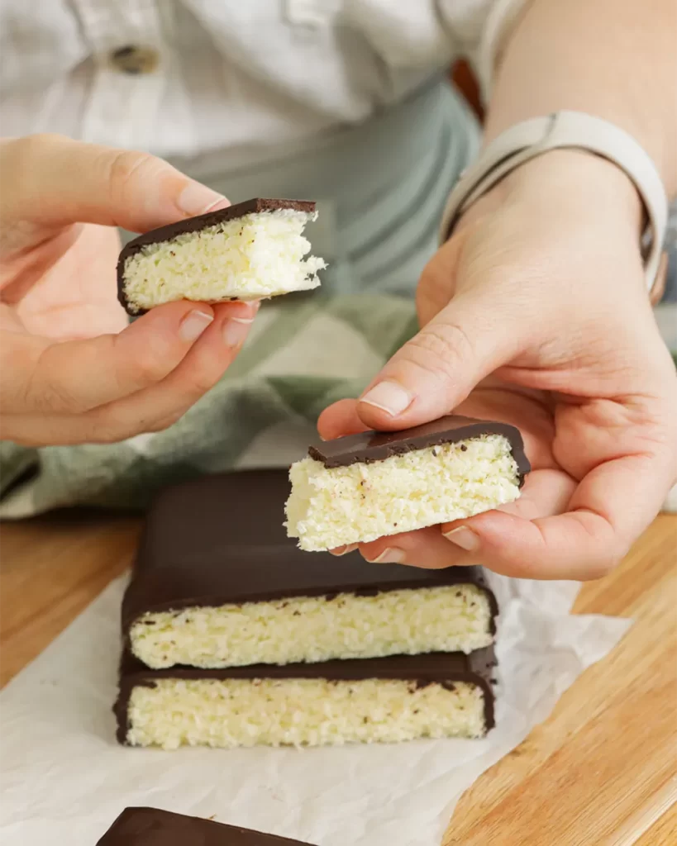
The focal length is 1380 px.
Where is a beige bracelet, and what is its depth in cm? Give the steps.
Pixel: (569, 139)
Edge pixels: (481, 154), (664, 189)
Apparent span = √((664 − 481)² + (189 − 154)²) = 186 px
Real span ≈ 5.5 cm
Distance from the camera = focal length × real span / apparent span = 1380 × 5.5 / 186 = 40.8 cm
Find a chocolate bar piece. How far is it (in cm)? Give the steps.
Pixel: (308, 701)
Edge pixels: (115, 711), (491, 695)
Apparent span = √((491 − 115)² + (711 − 695)²) = 376 px
Real span ≈ 10.1 cm
Distance from the camera = focal length × real span / apparent span = 1380 × 10.1 / 376 = 37.1 cm
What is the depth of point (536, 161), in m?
0.404
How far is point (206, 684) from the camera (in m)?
0.375
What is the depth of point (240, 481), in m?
0.413
